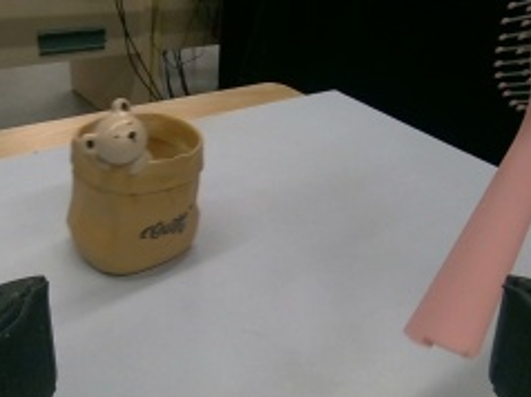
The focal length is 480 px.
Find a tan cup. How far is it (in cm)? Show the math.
Position in the image: (130, 210)
Edges: (71, 190), (194, 197)
Span in the image = √((194 − 71)² + (197 − 190)²) = 123 px
Actual span ≈ 7.3 cm
Distance from the camera = focal length × actual span / span in the image = 480 × 7.3 / 123 = 28.5 cm
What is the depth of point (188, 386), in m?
0.246
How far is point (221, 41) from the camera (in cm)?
144.5
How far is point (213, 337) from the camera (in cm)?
27.4
